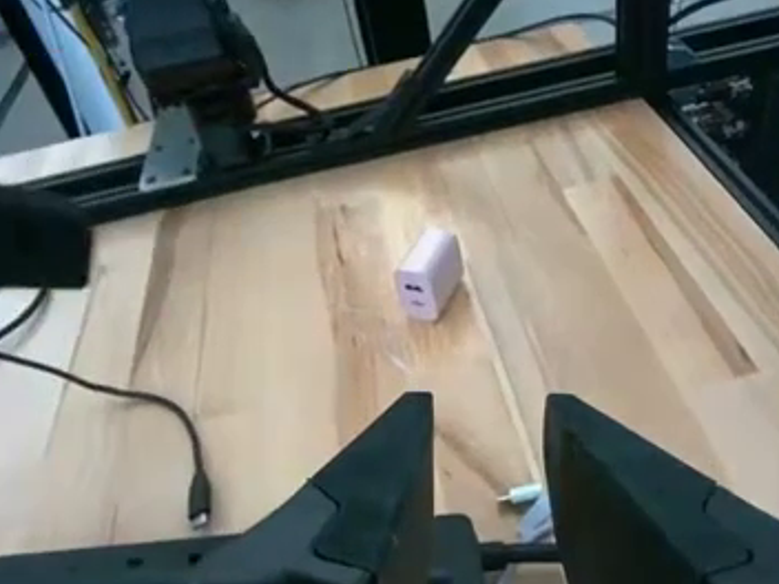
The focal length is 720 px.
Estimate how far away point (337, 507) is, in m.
0.07
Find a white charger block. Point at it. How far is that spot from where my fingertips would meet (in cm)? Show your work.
Where the fingertips would meet: pixel (491, 424), depth ≈ 11.0 cm
White charger block: pixel (430, 270), depth ≈ 45.8 cm
Forward = object depth - fingertip depth = 45.8 - 11.0 = 34.8 cm
Right of the fingertips ≈ -0.6 cm
Down from the fingertips ≈ -3.7 cm
Distance = √(forward² + right² + down²) = √(34.8² + (-0.6)² + (-3.7)²) = 35.0 cm
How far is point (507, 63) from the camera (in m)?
0.71
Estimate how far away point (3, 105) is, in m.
2.82
